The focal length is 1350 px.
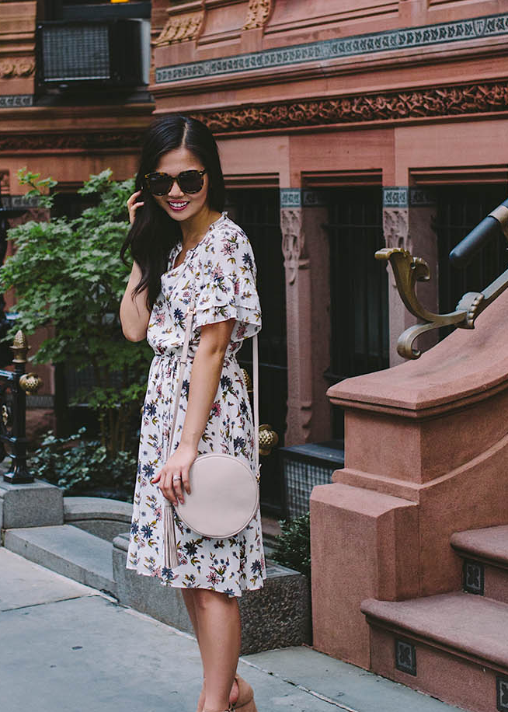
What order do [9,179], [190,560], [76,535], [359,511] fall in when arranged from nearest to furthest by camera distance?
[190,560] < [359,511] < [76,535] < [9,179]

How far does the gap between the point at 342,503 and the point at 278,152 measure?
4.74 meters

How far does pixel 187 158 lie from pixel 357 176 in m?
4.79

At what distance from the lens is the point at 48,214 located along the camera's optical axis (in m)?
12.7

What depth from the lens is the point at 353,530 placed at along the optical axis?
5430 millimetres

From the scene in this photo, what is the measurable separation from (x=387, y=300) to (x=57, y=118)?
4630 millimetres

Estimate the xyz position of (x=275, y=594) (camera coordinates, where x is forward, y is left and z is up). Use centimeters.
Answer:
(564, -9, -99)

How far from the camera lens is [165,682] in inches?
210

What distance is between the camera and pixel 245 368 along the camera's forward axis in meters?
10.8

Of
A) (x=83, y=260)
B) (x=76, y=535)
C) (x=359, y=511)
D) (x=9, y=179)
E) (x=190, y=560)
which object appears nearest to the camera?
(x=190, y=560)

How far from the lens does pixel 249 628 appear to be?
18.5 ft

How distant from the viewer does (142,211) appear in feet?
15.3

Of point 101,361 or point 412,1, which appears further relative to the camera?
point 101,361

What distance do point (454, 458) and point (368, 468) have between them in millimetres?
358

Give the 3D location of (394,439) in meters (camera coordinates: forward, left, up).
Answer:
(5.47, -0.56, -0.33)

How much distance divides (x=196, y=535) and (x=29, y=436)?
7.97 meters

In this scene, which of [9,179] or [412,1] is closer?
[412,1]

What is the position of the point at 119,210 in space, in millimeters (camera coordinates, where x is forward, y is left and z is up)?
(9373, 939, 1015)

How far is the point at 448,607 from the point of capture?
5.29 metres

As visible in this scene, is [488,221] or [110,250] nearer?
[488,221]

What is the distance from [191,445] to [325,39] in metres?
5.35

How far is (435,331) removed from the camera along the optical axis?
8784 mm

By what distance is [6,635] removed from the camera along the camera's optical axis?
5966 millimetres
